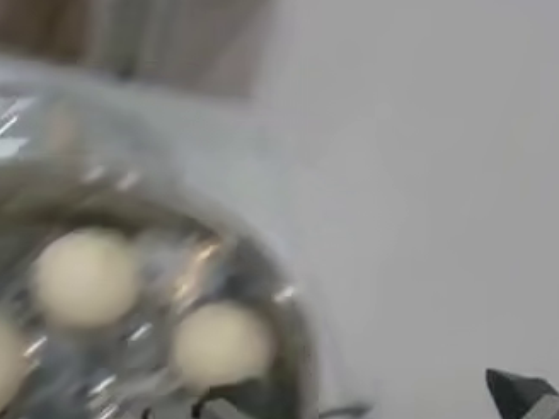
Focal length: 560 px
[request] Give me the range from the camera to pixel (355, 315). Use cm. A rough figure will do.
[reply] 66
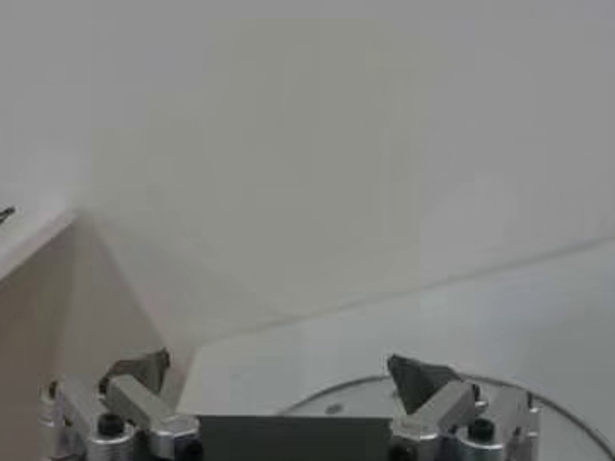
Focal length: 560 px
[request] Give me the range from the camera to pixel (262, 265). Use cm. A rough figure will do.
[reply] 64
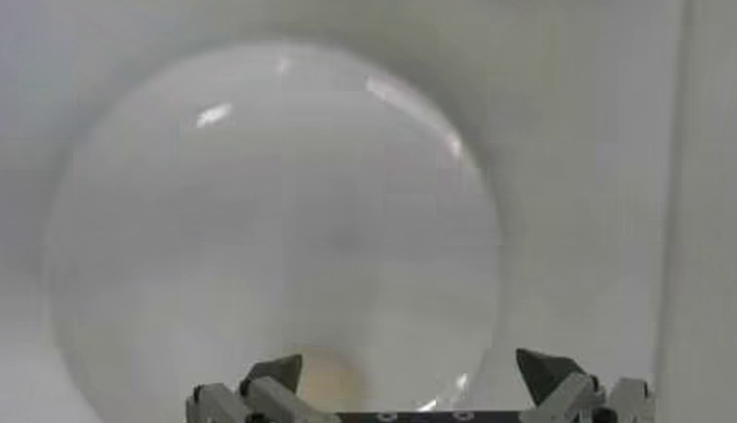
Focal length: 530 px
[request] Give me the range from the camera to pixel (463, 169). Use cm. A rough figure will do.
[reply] 40
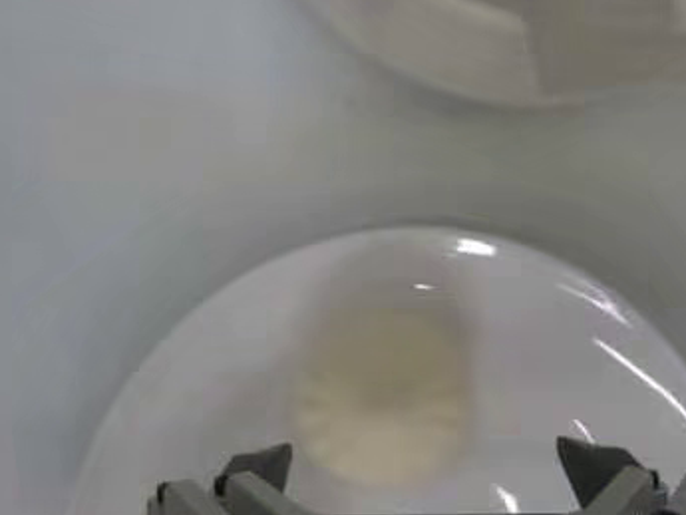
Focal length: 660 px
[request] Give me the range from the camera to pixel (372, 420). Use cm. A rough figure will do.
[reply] 31
